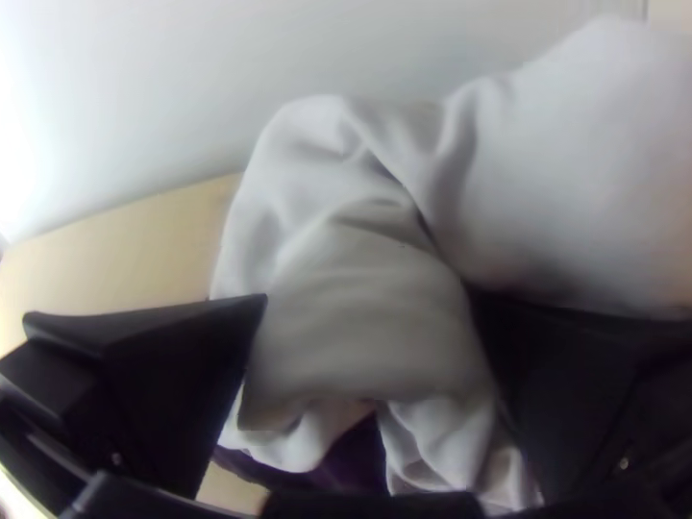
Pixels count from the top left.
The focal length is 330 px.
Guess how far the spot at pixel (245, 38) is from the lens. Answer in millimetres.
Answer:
About 317 millimetres
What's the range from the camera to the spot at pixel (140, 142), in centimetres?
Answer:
About 43.1 centimetres
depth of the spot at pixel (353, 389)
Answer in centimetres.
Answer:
About 7.7 centimetres
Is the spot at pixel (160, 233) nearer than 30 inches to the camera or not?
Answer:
Yes
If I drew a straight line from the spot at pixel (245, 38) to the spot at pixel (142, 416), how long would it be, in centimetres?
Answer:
About 40.2 centimetres
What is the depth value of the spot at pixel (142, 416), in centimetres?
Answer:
About 5.1 centimetres
